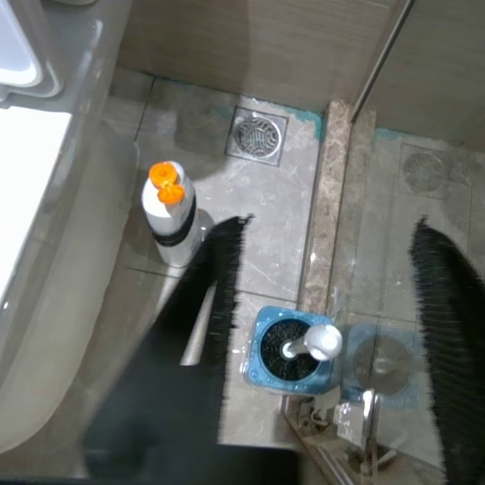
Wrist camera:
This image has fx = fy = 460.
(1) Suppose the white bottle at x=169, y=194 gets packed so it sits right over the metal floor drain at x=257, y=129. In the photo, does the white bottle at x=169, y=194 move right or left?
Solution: right
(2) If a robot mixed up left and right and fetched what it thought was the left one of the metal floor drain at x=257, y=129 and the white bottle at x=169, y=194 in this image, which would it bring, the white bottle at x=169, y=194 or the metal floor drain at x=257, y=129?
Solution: the metal floor drain
